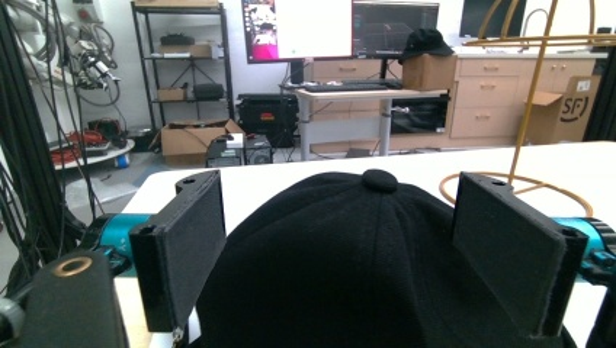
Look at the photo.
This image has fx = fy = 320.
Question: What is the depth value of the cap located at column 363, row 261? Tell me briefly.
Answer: In this image, the depth of the cap located at column 363, row 261 is roughly 0.4ft.

